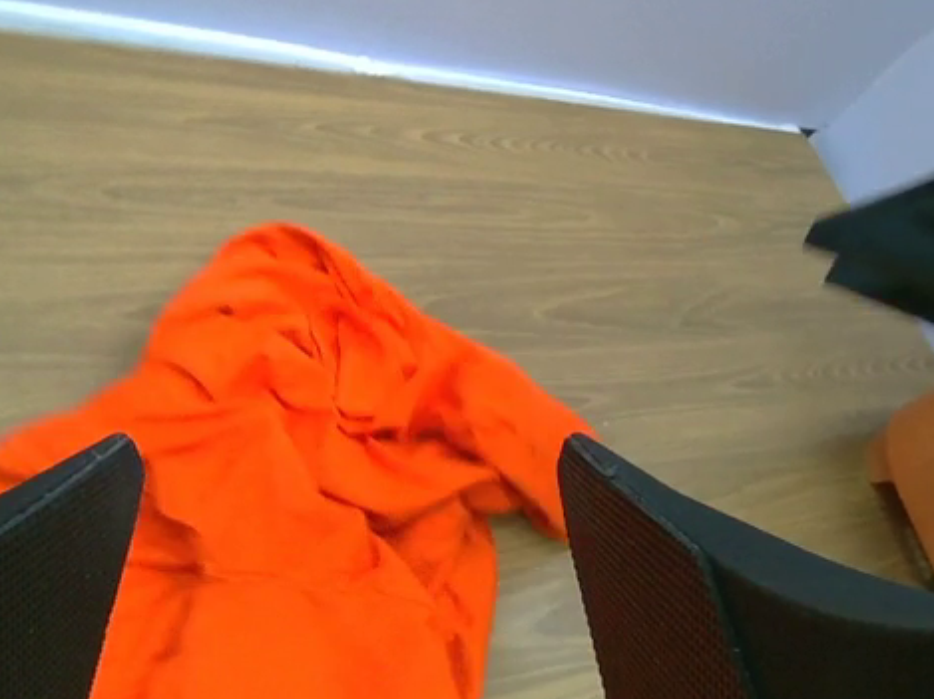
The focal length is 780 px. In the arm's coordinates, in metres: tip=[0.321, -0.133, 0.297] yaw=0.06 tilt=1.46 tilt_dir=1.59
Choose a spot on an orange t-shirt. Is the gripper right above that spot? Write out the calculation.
Orange t-shirt: at (335, 445)
Spot straight below the gripper: (166, 688)
Offset right in the image ≈ 0.071 m
Offset up in the image ≈ 0.128 m
Image right, in the arm's axes = (cos(yaw), sin(yaw)) = (cos(0.06), sin(0.06)) = (0.998, 0.060)
Image up, in the arm's axes = (-sin(yaw), cos(yaw)) = (-0.060, 0.998)
Move = offset right × image right + offset up × image up = 0.071 × (0.998, 0.060) + 0.128 × (-0.060, 0.998) = (0.063, 0.132) m
Target = tip + move = (0.321, -0.133) + (0.063, 0.132) = (0.384, -0.001) m
Distance to move = √(0.063² + 0.132²) = 0.146 m
Lined up (within 0.02 m)? 0.146 ≥ 0.02, so no
